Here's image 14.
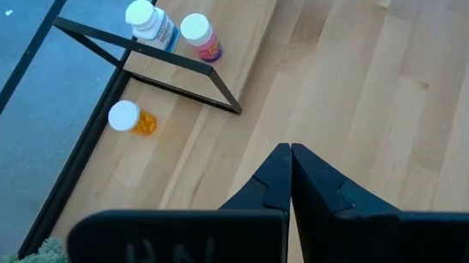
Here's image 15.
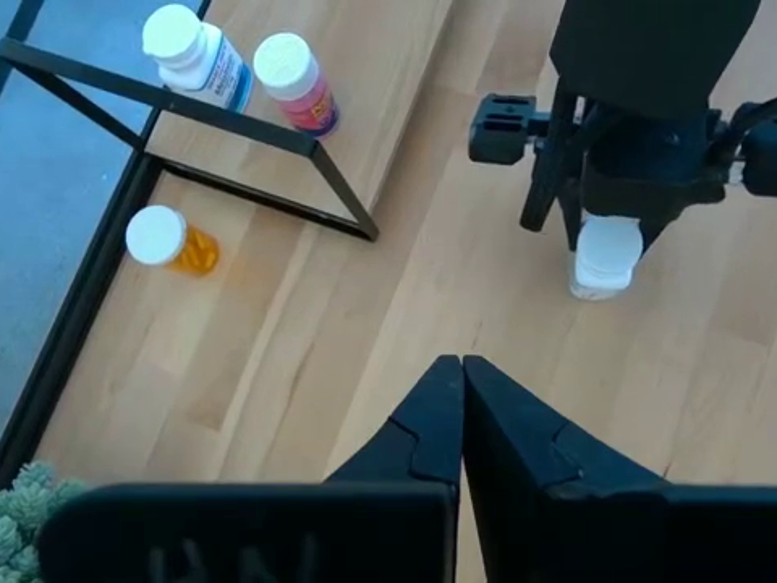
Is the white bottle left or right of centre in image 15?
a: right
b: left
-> a
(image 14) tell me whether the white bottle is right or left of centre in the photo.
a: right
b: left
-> b
